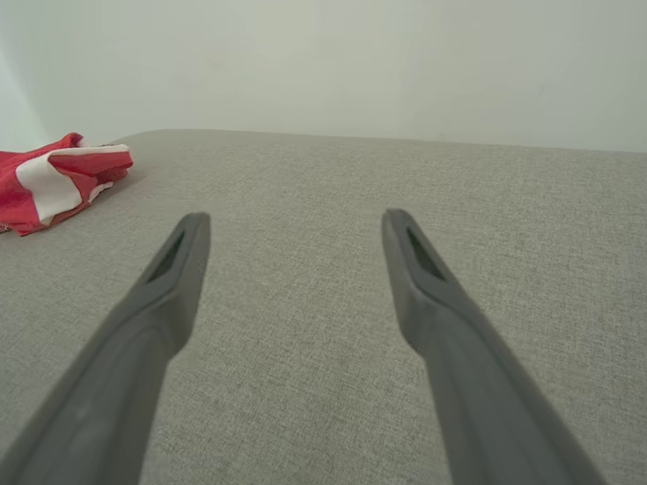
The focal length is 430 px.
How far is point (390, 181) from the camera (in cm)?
34.2
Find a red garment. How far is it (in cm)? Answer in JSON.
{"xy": [26, 189], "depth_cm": 36.6}
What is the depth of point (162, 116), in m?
0.868
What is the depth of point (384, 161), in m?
0.378
